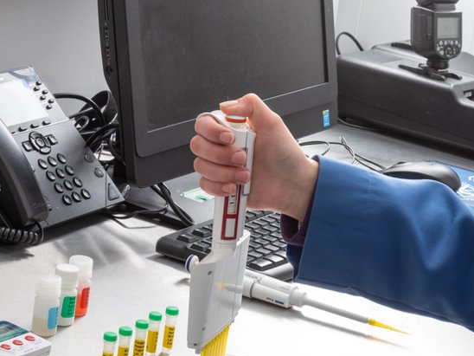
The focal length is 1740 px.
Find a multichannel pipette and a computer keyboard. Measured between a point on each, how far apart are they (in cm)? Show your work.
Multichannel pipette: at (220, 266), depth: about 156.9 cm
Computer keyboard: at (257, 250), depth: about 190.2 cm
Difference across the image: about 2.6 cm
Depth difference = 190.2 - 156.9 = 33.3 cm
Total distance = sqrt(difference across the image^2 + depth difference^2) = sqrt(2.6^2 + 33.3^2) = 33.4 cm
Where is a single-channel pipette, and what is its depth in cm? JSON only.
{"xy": [297, 298], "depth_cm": 178.7}
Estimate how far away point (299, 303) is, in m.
1.79
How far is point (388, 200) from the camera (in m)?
1.71
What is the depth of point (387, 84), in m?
2.41
